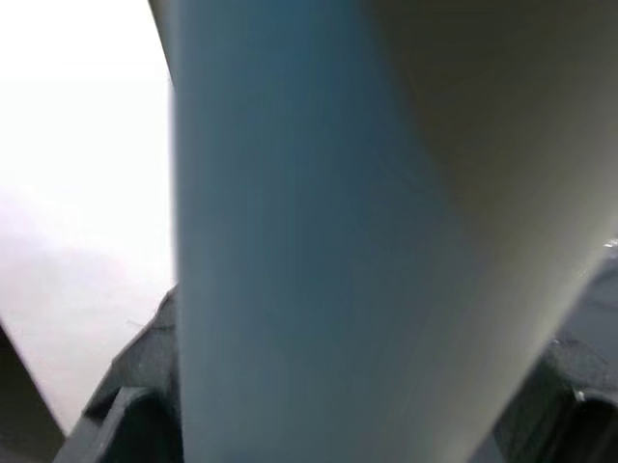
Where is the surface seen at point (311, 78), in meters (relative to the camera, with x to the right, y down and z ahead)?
(0.000, -0.016, 0.044)

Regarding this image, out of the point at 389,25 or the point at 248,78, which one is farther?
the point at 248,78

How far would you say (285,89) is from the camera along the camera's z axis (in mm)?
45

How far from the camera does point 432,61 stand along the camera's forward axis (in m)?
0.045

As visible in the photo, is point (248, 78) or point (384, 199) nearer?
point (384, 199)

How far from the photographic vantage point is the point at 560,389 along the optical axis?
0.061m

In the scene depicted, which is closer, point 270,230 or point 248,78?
point 270,230

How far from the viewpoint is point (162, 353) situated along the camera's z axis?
0.223 feet

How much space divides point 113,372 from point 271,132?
0.168 feet

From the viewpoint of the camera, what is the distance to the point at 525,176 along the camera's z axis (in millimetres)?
54

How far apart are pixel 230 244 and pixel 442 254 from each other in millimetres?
27

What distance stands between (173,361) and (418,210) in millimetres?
50

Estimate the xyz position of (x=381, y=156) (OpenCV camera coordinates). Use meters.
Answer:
(0.008, -0.008, 0.045)

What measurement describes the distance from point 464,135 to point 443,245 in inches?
0.55

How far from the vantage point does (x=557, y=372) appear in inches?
2.39

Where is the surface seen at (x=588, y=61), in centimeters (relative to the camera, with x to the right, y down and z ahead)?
(3.6, -2.1, 5.0)

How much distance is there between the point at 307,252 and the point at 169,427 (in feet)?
0.138

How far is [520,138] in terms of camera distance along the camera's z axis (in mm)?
51

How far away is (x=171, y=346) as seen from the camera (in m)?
0.068

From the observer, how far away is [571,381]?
0.060 meters

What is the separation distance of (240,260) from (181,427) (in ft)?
0.114
